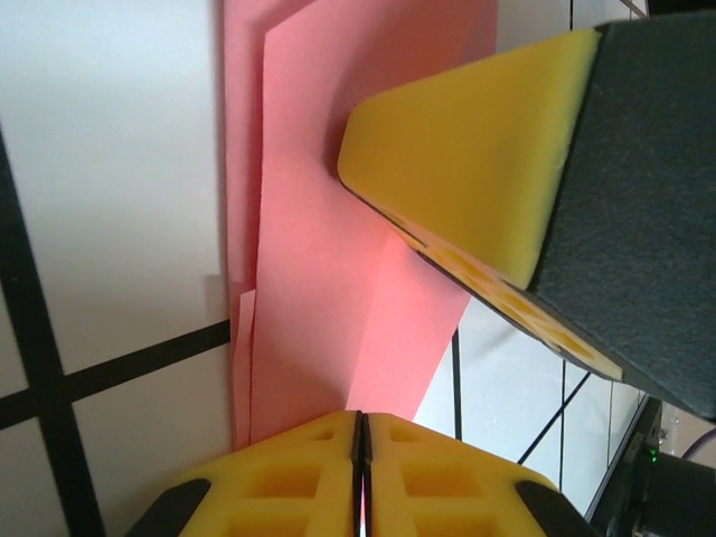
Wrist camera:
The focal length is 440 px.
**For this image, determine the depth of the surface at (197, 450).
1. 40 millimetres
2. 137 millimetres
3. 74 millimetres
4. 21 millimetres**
3

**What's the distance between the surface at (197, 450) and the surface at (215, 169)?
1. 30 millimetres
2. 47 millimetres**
2

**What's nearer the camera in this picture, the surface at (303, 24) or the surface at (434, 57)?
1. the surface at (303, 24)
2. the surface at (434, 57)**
1

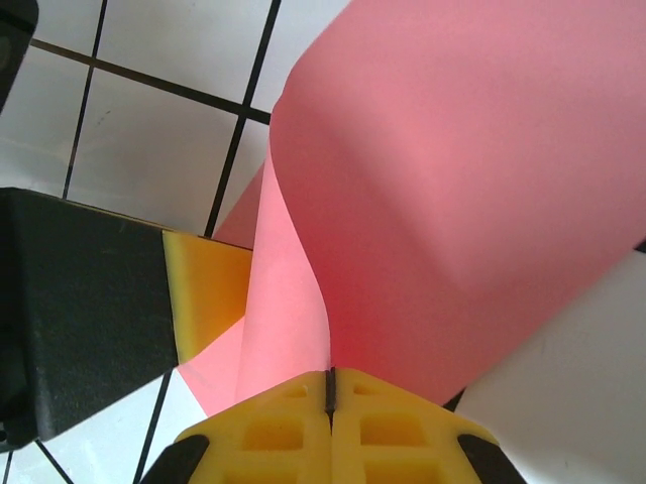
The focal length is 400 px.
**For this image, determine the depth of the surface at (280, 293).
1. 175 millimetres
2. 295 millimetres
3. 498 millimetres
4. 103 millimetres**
4

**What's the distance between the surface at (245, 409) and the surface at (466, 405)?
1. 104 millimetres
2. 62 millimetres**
2

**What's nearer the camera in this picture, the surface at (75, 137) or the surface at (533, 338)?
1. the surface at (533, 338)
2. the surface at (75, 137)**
1

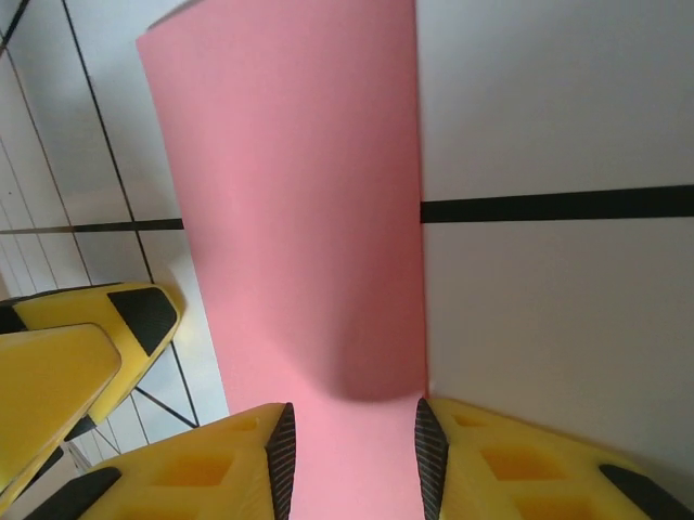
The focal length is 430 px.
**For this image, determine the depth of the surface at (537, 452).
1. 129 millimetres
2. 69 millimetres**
2

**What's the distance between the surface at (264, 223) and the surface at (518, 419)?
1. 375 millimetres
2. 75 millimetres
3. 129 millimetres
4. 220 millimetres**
2

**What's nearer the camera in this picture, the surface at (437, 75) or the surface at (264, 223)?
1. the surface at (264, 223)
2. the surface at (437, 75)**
2

